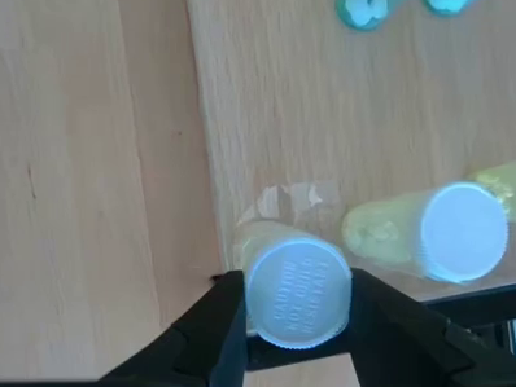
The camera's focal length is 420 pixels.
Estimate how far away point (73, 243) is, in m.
0.29
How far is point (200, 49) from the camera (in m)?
0.16
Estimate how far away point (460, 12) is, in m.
0.18
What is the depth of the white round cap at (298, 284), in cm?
10.2
